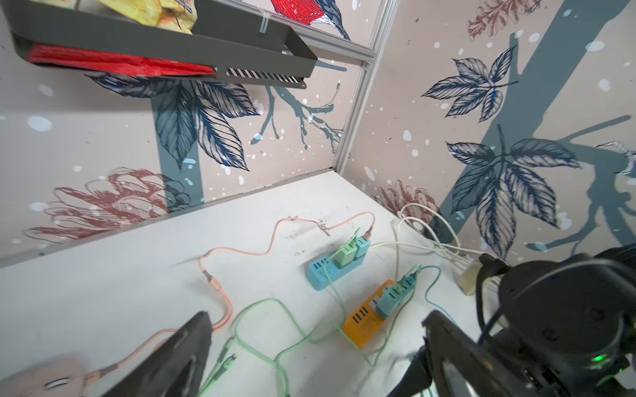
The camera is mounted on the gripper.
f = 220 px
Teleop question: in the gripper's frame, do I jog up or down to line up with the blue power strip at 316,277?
Down.
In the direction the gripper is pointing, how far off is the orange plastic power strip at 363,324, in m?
Approx. 0.201 meters.
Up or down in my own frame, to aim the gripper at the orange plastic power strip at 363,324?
Down.
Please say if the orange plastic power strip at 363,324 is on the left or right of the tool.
Right.
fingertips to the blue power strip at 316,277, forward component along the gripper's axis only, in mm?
Approx. 279 millimeters.
